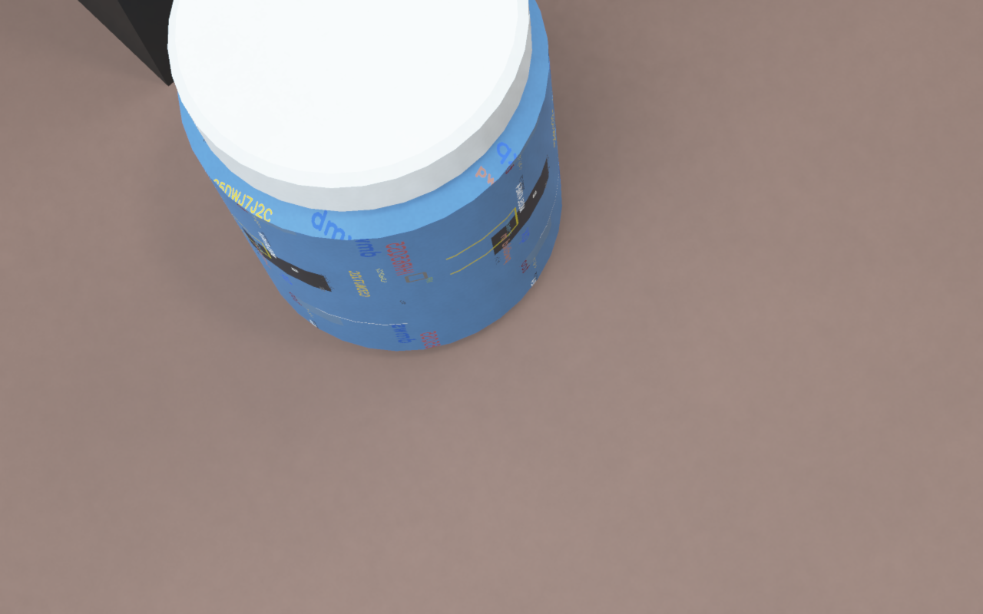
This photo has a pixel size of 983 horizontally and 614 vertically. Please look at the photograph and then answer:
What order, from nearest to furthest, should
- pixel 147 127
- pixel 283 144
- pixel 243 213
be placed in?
pixel 283 144
pixel 243 213
pixel 147 127

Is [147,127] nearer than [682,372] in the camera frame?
No

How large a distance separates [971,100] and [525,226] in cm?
12.6

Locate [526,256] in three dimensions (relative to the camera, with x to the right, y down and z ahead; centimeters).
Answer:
(0.8, -1.1, 34.8)

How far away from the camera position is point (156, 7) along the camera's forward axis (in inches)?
14.67

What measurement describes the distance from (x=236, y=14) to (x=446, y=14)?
0.134ft

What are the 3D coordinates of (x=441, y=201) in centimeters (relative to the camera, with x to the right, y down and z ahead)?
(-1.0, -2.1, 29.7)

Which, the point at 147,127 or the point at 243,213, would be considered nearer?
the point at 243,213

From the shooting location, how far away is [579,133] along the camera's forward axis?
386 millimetres

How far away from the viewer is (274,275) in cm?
34.8

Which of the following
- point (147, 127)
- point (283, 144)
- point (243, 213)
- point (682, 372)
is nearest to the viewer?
point (283, 144)

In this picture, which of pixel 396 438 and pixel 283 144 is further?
pixel 396 438

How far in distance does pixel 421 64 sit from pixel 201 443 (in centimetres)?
12.5

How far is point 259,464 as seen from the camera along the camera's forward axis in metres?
0.363

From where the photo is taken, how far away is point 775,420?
1.170 feet

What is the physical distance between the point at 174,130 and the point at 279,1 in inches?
4.33

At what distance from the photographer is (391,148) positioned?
282 mm

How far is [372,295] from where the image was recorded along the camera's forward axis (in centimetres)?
32.7

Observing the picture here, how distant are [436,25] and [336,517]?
126mm

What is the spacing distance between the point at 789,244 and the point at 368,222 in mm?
122

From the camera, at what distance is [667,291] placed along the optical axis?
1.213ft

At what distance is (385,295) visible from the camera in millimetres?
328

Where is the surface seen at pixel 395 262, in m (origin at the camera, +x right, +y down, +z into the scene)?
(-0.020, -0.009, 0.310)
